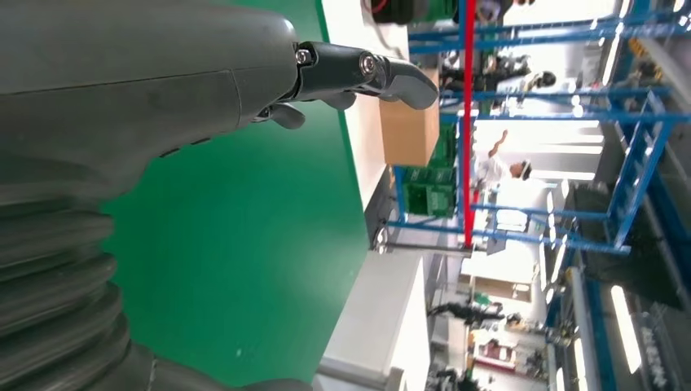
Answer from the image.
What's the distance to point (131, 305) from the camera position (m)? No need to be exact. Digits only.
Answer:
0.29
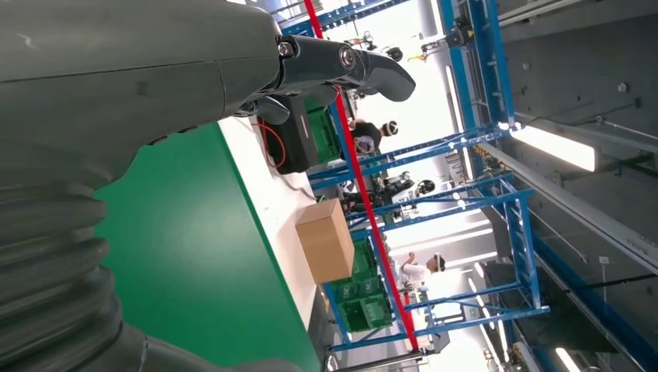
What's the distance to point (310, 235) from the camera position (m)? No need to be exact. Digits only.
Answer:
0.98
